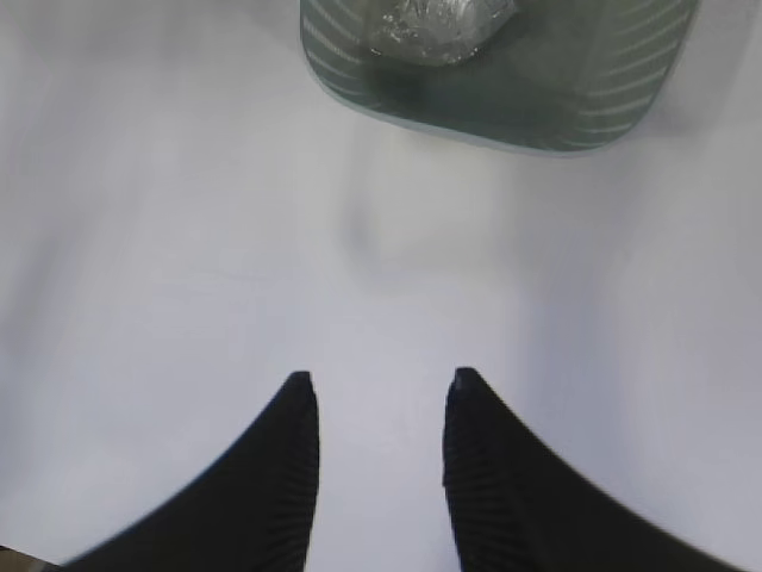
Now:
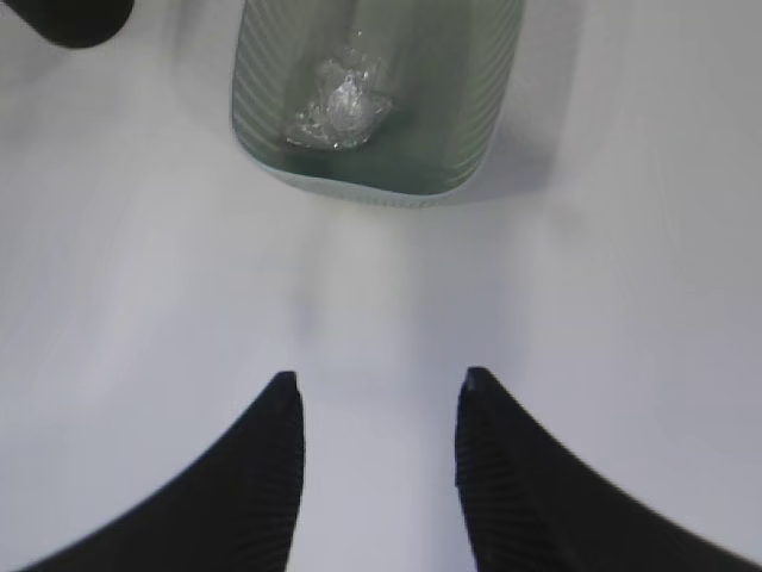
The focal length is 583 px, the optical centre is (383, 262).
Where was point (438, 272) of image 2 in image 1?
[554, 233]
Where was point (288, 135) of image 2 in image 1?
[372, 43]
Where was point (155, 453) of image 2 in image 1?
[208, 416]
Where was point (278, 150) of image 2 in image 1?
[357, 64]
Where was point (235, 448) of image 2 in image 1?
on the gripper
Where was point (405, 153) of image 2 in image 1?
[525, 71]
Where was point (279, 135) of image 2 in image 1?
[360, 43]
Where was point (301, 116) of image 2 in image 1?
[390, 18]
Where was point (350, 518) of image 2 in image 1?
[423, 510]
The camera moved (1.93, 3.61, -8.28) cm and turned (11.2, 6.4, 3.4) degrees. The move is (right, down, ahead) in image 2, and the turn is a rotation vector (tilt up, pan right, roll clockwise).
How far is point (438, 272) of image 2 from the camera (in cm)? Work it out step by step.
In image 1: (554, 233)
Lens distortion: small
Without the rotation = (554, 233) rotated by (-11.2, -6.4, -3.4) degrees = (488, 339)
Shift in y = 339 - 272 = 67 px
Pixels from centre = 339 - 262 = 77 px
Depth = (focal length × move down - pixels from centre × move ahead) / shift = (583 × 3.61 - 77 × (-8.28)) / 67 = (2104.63 - (-637.56)) / 67 = 2742.19 / 67 = 40.9 cm
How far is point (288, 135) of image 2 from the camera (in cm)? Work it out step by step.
In image 1: (372, 43)
Lens distortion: small
Without the rotation = (372, 43) rotated by (-11.2, -6.4, -3.4) degrees = (299, 167)
Shift in y = 167 - 135 = 32 px
Pixels from centre = 167 - 262 = -95 px
Depth = (focal length × move down - pixels from centre × move ahead) / shift = (583 × 3.61 - (-95) × (-8.28)) / 32 = (2104.63 - 786.6) / 32 = 1318.03 / 32 = 41.2 cm
